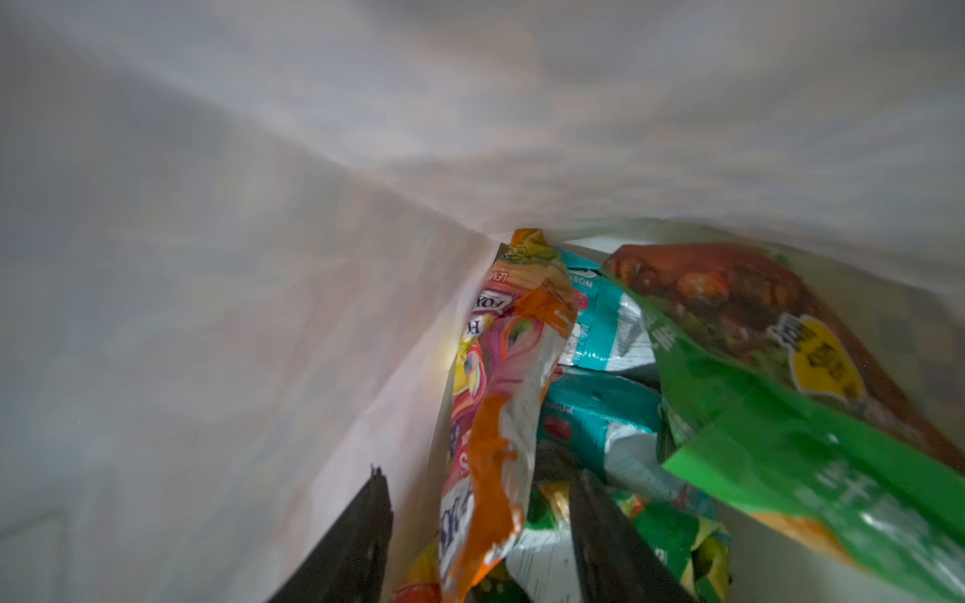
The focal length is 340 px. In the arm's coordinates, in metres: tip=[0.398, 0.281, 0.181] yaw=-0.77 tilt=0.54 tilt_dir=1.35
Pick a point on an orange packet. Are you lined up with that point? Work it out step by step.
Orange packet: at (496, 418)
Where the gripper would land: (486, 475)
Gap right in the picture ~ 0.001 m
Gap up in the picture ~ 0.013 m
Picture right, in the arm's axes = (cos(yaw), sin(yaw)) = (cos(-0.77), sin(-0.77)) = (0.718, -0.696)
Picture up, in the arm's axes = (-sin(yaw), cos(yaw)) = (0.696, 0.718)
Move = gap right * picture right + gap up * picture up = 0.001 * (0.718, -0.696) + 0.013 * (0.696, 0.718) = (0.010, 0.009) m
Goal = tip + move = (0.398, 0.281) + (0.010, 0.009) = (0.408, 0.290) m
Length of the move = sqrt(0.010**2 + 0.009**2) = 0.013 m
Lined up (within 0.02 m)? 0.013 < 0.02, so yes
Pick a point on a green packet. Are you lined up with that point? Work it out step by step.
Green packet: at (782, 418)
Where the gripper would land: (486, 475)
Gap right in the picture ~ 0.080 m
Gap up in the picture ~ 0.019 m
Picture right, in the arm's axes = (cos(yaw), sin(yaw)) = (cos(-0.77), sin(-0.77)) = (0.718, -0.696)
Picture up, in the arm's axes = (-sin(yaw), cos(yaw)) = (0.696, 0.718)
Move = gap right * picture right + gap up * picture up = 0.080 * (0.718, -0.696) + 0.019 * (0.696, 0.718) = (0.071, -0.042) m
Goal = tip + move = (0.398, 0.281) + (0.071, -0.042) = (0.469, 0.239) m
Length of the move = sqrt(0.071**2 + (-0.042)**2) = 0.082 m
Lined up (within 0.02 m)? 0.082 >= 0.02, so no
